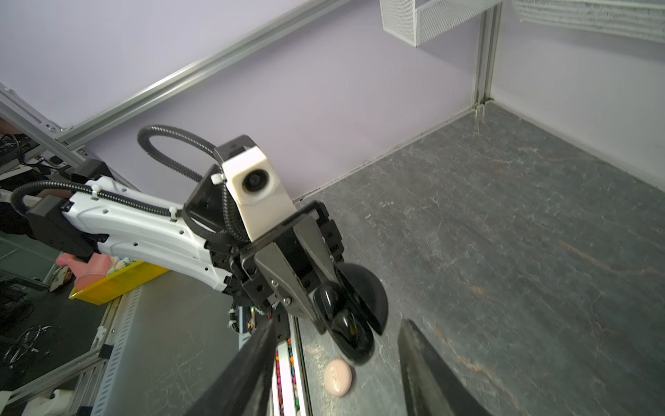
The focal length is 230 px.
Q: Depth to the spot at (x=374, y=327), please.
A: The spot at (x=374, y=327) sits 0.129 metres from the camera.
Q: Which of the two, the spot at (x=373, y=235) or the spot at (x=337, y=207), is further from the camera?
A: Comparing how far the spot at (x=373, y=235) and the spot at (x=337, y=207) are from the camera, the farther is the spot at (x=337, y=207).
Q: I'd like the distance from the camera to the spot at (x=477, y=62).
A: The depth of the spot at (x=477, y=62) is 0.670 metres.
Q: How far back from the lens is the spot at (x=430, y=153)?
A: Seen from the camera, the spot at (x=430, y=153) lies at a depth of 0.651 metres.
Q: Can you measure the spot at (x=373, y=235) to the spot at (x=477, y=62)?
A: The real-world distance between the spot at (x=373, y=235) and the spot at (x=477, y=62) is approximately 0.561 metres.
